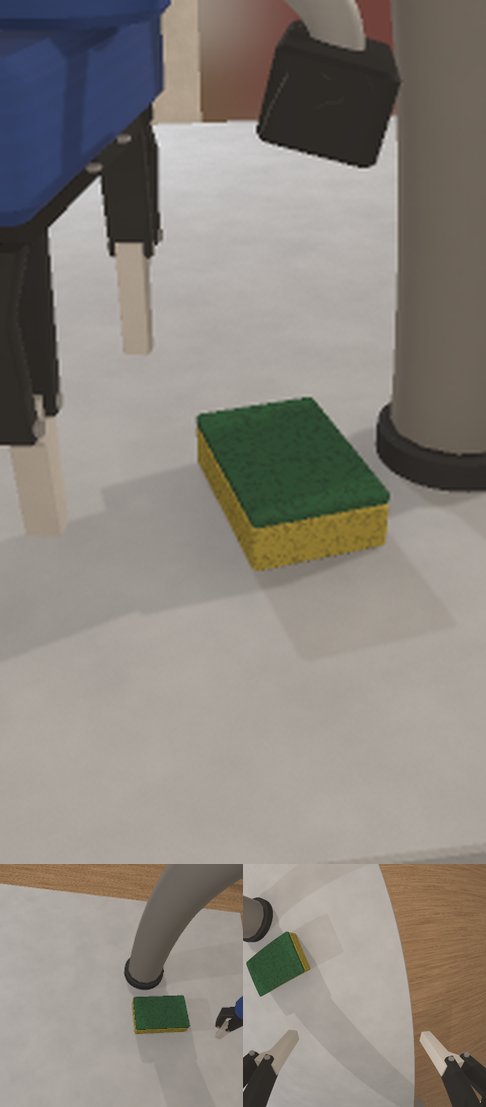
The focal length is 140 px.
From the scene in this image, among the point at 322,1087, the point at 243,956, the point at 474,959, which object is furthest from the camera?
the point at 474,959

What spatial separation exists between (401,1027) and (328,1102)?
14.09 inches

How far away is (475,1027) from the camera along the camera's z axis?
1156 mm

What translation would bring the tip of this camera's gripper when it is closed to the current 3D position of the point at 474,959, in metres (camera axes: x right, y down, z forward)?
(1.022, -0.286, 0.861)

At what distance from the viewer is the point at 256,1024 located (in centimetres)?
24.8

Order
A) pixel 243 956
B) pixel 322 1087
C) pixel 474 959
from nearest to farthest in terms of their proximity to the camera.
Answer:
pixel 243 956, pixel 322 1087, pixel 474 959

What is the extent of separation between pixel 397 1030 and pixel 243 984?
0.35 m

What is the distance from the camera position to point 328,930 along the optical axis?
0.21 meters

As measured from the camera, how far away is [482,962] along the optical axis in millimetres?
977

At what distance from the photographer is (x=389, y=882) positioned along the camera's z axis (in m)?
0.82

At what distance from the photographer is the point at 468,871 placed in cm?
74.6

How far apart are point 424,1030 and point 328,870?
128.0 centimetres

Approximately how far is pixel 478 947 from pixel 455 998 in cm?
54.4

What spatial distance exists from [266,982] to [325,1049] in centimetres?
17.8

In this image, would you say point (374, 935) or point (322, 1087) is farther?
point (322, 1087)

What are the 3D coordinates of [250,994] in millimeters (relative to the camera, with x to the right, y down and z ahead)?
(-252, 21, 230)

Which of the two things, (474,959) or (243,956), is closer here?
(243,956)

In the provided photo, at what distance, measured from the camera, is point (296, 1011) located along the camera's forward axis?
9.46 inches

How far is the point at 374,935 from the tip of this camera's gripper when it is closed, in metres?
0.16

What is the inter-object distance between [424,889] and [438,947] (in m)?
0.49

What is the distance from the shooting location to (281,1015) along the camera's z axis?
0.795 feet

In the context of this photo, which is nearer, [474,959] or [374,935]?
[374,935]

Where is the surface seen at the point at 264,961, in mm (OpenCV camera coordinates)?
(-165, -40, 184)

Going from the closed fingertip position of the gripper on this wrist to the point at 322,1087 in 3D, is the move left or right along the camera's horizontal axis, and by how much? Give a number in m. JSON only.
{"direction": "left", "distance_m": 0.113}

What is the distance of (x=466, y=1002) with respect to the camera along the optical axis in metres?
1.07

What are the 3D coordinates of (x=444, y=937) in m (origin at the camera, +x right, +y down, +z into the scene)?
(0.638, -0.378, 0.928)
